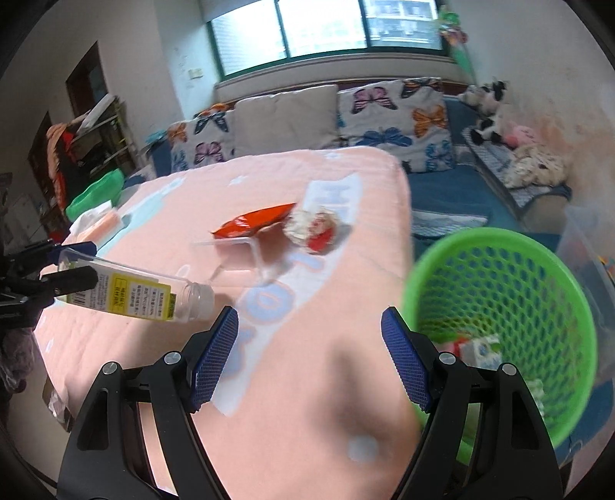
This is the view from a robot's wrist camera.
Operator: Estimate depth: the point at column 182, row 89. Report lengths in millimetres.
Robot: 1277 millimetres or so.
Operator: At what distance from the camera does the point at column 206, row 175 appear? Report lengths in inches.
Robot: Maybe 22.4 inches.
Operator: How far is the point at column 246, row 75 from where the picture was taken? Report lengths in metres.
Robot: Depth: 1.583 metres.
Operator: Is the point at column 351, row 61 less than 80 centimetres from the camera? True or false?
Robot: false
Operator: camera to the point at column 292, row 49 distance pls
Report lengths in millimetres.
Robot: The point at column 292, row 49 sits about 1492 millimetres away.
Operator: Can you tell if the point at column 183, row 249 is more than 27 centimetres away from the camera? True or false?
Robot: true
